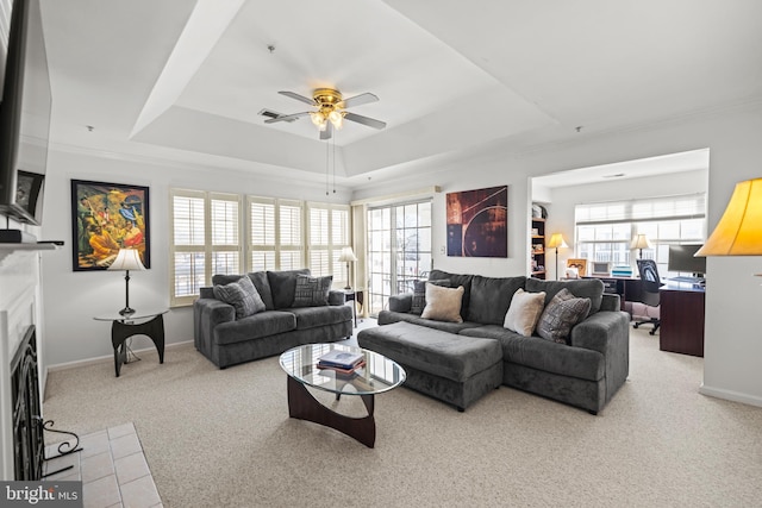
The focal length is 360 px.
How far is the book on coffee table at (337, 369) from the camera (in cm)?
262.7
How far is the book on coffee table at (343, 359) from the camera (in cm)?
271.1
